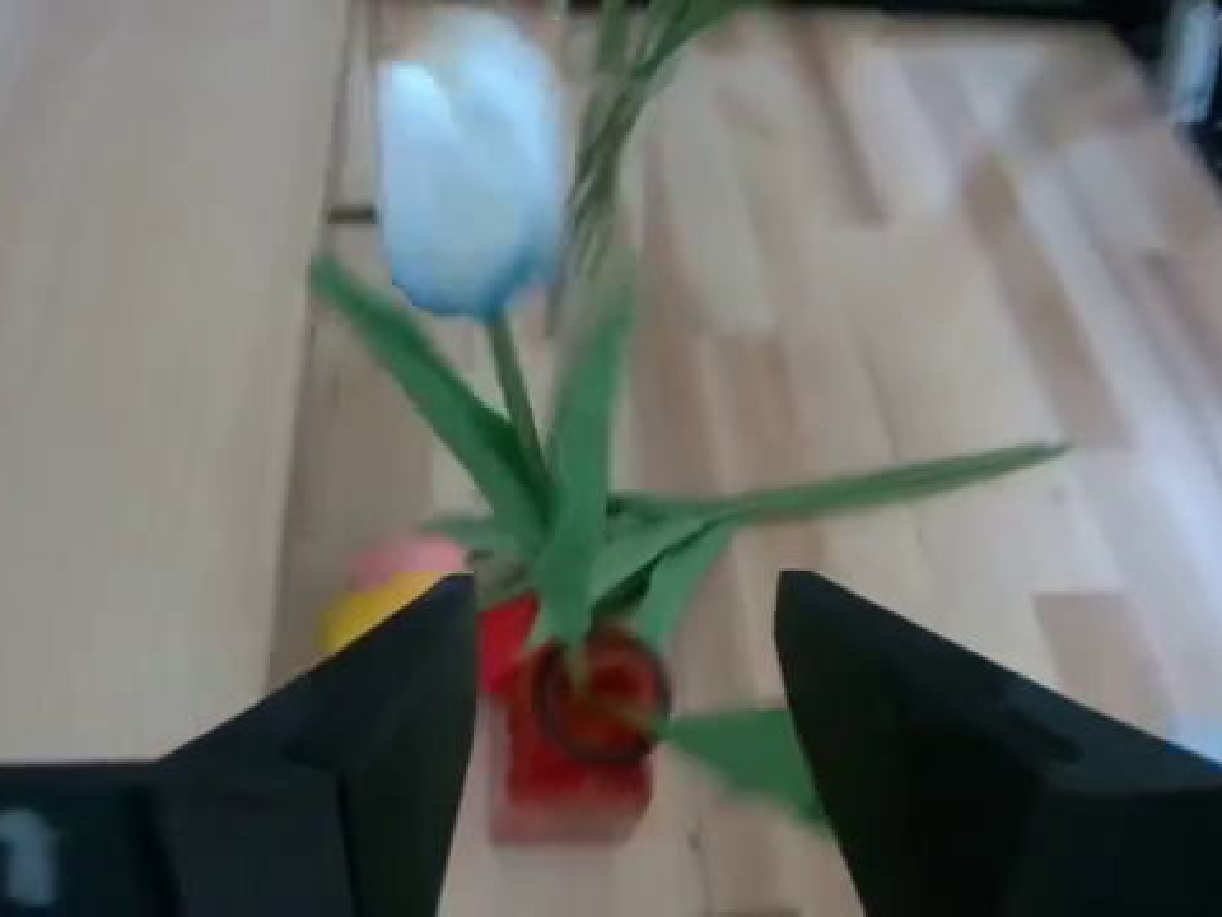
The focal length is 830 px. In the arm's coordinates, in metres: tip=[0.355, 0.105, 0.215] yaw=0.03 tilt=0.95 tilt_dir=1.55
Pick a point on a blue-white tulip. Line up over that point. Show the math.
Blue-white tulip: pixel (462, 276)
Spot straight below the gripper: (550, 870)
Gap right in the picture ≈ -0.025 m
Gap up in the picture ≈ 0.053 m
Picture right, in the arm's axes = (cos(yaw), sin(yaw)) = (cos(0.03), sin(0.03)) = (1.000, 0.030)
Picture up, in the arm's axes = (-sin(yaw), cos(yaw)) = (-0.030, 1.000)
Move = gap right × picture right + gap up × picture up = -0.025 × (1.000, 0.030) + 0.053 × (-0.030, 1.000) = (-0.027, 0.052) m
New position = tip + move = (0.355, 0.105) + (-0.027, 0.052) = (0.328, 0.157) m
Distance to move = √((-0.027)² + 0.052²) = 0.059 m
Already lined up (within 0.02 m)? 0.059 ≥ 0.02, so no
